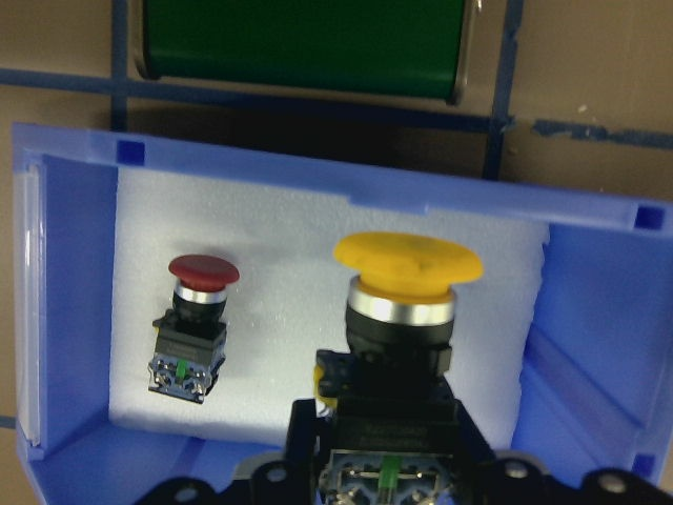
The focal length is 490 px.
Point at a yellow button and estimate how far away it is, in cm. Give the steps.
Pixel: (401, 265)
Edges: (335, 257), (477, 277)
Apparent span = √((477 − 335)² + (277 − 257)²) = 143 px
True span ≈ 3.9 cm
Depth = focal length × true span / apparent span = 490 × 3.9 / 143 = 13.4 cm
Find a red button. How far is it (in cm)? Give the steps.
Pixel: (206, 274)
Edges: (174, 273), (239, 273)
Apparent span = 239 − 174 = 65 px
True span ≈ 3.5 cm
Depth = focal length × true span / apparent span = 490 × 3.5 / 65 = 26.4 cm
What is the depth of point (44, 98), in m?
0.308
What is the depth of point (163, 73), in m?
0.242
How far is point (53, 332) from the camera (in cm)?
27.1
